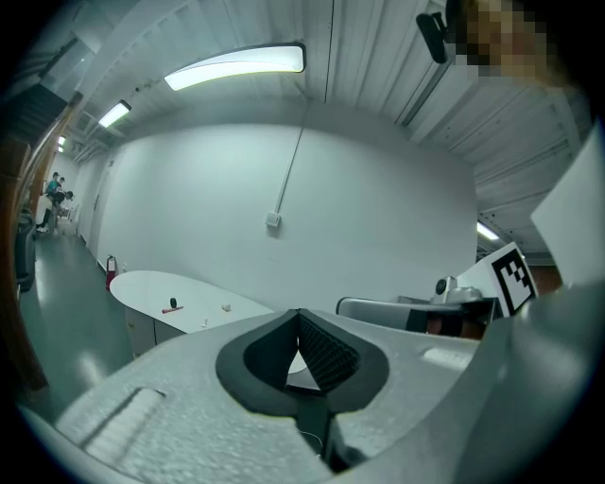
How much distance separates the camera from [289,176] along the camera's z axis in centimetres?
102.0

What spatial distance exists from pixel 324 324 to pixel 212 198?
1.268m

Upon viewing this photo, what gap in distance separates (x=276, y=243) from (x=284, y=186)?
0.422 m

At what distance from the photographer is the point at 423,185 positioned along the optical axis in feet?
3.232

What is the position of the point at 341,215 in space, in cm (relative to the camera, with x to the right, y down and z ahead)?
(28.5, -17.8, 98.2)

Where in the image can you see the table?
(143, 285)

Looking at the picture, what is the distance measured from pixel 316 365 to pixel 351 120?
5.294 feet

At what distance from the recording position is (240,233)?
99.4cm

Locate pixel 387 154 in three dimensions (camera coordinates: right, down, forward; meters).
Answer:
(0.741, -0.742, 1.018)

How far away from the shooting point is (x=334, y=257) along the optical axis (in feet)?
3.138

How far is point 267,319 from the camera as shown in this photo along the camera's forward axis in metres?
0.091

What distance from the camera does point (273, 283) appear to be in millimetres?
953

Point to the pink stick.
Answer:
[170,310]

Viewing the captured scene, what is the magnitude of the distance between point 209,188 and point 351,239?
3.940 feet

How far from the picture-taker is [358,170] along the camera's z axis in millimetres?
1009

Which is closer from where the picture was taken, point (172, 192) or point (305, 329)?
point (305, 329)

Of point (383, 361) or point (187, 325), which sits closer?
point (383, 361)

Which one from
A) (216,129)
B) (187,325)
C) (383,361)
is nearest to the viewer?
(383,361)

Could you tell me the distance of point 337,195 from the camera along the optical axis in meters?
0.996
